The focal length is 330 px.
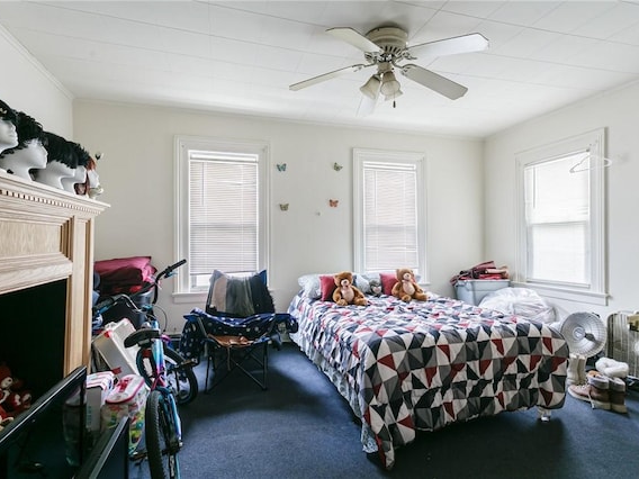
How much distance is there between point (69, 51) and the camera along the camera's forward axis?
7.80ft

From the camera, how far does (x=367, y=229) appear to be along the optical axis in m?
4.18

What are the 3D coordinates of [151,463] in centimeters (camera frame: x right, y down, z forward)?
(-70, 93, 135)

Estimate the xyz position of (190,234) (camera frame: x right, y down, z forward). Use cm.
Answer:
(-142, -6, 357)

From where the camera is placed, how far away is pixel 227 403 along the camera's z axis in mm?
2485

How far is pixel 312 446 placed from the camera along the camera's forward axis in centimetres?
196

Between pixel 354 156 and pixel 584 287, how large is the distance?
2.83 metres

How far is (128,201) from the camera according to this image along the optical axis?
3.37 m

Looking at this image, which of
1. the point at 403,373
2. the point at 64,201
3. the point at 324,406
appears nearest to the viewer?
the point at 64,201

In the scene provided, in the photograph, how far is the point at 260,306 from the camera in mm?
3283

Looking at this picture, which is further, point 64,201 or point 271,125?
point 271,125

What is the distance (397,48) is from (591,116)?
247 cm

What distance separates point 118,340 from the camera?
2094 mm

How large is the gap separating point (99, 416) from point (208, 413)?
97 cm

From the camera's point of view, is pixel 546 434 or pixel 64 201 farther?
pixel 546 434

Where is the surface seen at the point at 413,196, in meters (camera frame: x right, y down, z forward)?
(1.26, -0.59, 4.41)

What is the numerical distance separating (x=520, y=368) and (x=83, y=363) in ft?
8.22

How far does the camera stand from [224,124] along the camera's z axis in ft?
12.0

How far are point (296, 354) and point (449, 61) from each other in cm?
310

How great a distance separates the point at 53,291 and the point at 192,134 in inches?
102

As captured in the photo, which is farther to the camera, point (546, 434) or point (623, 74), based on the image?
point (623, 74)

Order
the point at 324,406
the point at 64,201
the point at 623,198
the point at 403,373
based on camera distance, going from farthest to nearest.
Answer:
the point at 623,198 → the point at 324,406 → the point at 403,373 → the point at 64,201

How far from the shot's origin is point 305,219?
3.93 metres
